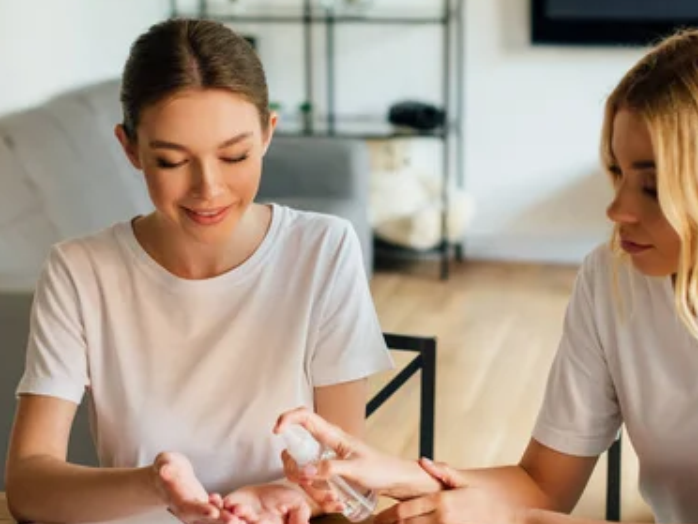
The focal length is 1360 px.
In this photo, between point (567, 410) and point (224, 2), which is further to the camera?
point (224, 2)

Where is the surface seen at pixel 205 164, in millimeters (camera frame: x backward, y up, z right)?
(-1462, 104, -153)

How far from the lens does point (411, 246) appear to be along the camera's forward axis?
4.92m

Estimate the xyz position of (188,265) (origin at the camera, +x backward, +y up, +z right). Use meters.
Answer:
(-1.59, 0.00, -0.19)

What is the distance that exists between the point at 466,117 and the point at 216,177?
3.73 metres

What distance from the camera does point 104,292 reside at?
158 centimetres

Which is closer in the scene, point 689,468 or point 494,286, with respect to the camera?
point 689,468

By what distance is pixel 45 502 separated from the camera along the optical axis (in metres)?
1.37

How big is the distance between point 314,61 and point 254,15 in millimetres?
285

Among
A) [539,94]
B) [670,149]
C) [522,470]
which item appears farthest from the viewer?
[539,94]

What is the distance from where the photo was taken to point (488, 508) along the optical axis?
4.31 feet

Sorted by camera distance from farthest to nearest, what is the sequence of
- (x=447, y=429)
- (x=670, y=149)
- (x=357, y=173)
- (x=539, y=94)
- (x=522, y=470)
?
(x=539, y=94)
(x=357, y=173)
(x=447, y=429)
(x=522, y=470)
(x=670, y=149)

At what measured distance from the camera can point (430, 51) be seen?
5.10m

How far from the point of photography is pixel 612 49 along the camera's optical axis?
494 cm

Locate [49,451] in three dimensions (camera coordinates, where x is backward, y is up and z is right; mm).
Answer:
(-1478, -203, -321)

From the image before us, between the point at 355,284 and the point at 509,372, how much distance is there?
7.68 feet

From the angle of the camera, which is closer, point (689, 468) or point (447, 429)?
point (689, 468)

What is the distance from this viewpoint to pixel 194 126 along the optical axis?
1463mm

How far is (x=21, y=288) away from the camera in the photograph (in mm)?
2656

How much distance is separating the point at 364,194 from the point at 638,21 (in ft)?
4.29

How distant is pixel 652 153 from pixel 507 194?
3.87 m

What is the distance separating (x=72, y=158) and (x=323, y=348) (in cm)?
209

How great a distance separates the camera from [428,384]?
5.63ft
